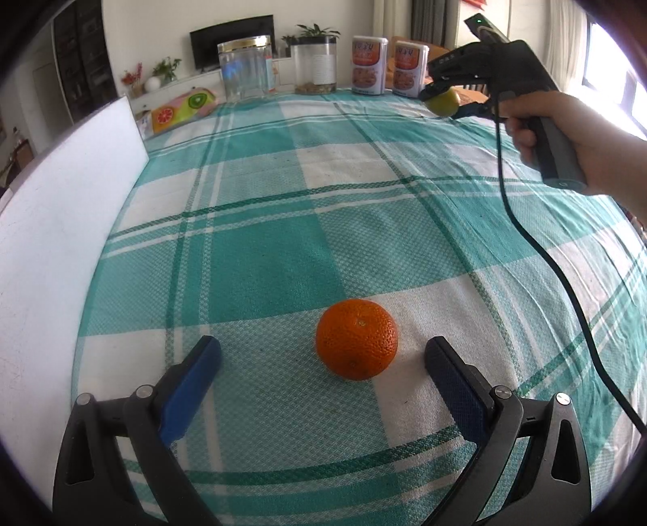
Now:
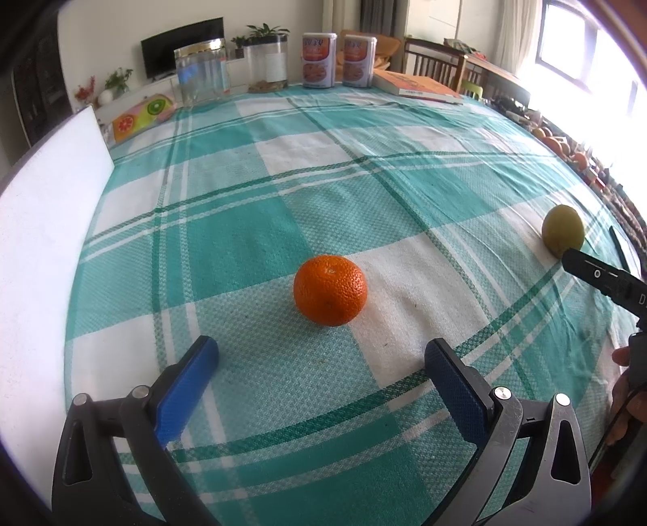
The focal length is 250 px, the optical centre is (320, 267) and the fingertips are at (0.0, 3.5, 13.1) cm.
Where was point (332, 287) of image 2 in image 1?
[359, 344]
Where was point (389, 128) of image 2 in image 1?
[439, 145]
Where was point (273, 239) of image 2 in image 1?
[301, 265]
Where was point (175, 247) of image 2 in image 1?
[197, 260]
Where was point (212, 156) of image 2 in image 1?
[249, 159]
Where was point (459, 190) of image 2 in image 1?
[509, 225]
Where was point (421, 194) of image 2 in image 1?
[468, 226]
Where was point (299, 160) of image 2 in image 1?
[341, 174]
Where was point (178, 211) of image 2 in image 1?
[206, 218]
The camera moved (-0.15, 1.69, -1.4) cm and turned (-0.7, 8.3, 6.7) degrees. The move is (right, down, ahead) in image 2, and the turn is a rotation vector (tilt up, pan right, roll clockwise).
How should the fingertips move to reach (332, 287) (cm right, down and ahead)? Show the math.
In image 1: (359, 344)
Lens distortion: small
Corrected for the turn = (359, 344) rotated by (0.7, -8.3, -6.7) degrees = (331, 337)
Shift in y = 337 - 287 = 50 px
Pixels from centre = 337 - 267 = 70 px
Depth = (focal length · move down - pixels from centre · move ahead) / shift = (250 · 1.69 - 70 · (-1.4)) / 50 = (422.5 - (-98)) / 50 = 520.5 / 50 = 10.4 cm
Right of the camera = (x - centre x) · depth / focal length = (332 - 320) · 10.4 / 250 = 0.5 cm
Down from the camera = (y - centre y) · depth / focal length = (287 - 267) · 10.4 / 250 = 0.8 cm
From the fingertips = (right, down, depth) - fingertips = (0.5, 0.8, 10.4) - (0.0, 3.5, 13.1) = (0.5, -2.7, -2.7) cm
Would the fingertips close on that exact spot? no
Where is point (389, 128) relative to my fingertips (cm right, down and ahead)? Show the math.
In image 1: (439, 145)
Lens distortion: too large to triangulate
Estimated depth ≈ 27.2 cm
Right of the camera ≈ 8.8 cm
Down from the camera ≈ -17.7 cm
From the fingertips = (right, down, depth) - fingertips = (8.8, -17.7, 27.2) - (0.0, 3.5, 13.1) = (8.8, -21.2, 14.1) cm
Would the fingertips close on that exact spot? no
